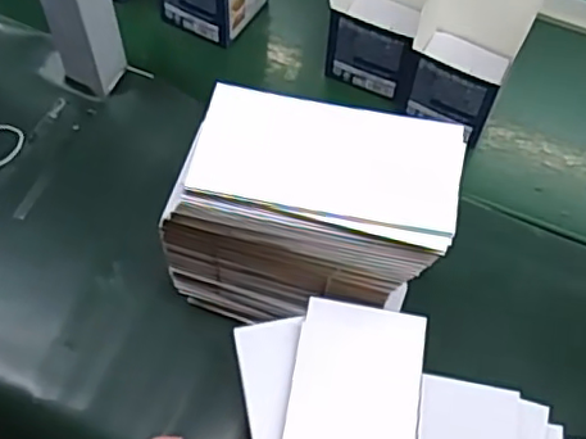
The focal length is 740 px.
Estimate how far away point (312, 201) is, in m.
0.471
